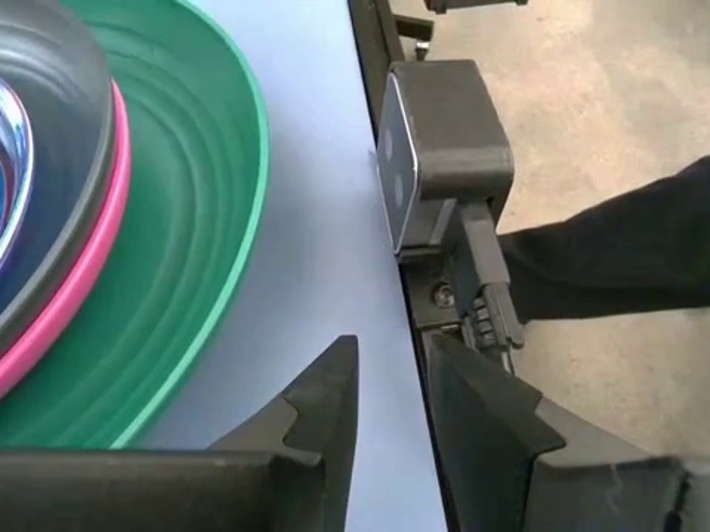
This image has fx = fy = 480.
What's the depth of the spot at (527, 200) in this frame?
approx. 113.0 centimeters
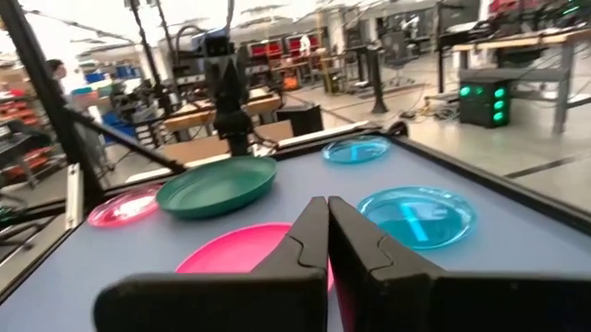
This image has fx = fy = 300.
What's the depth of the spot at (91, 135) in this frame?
approx. 82.6 centimeters
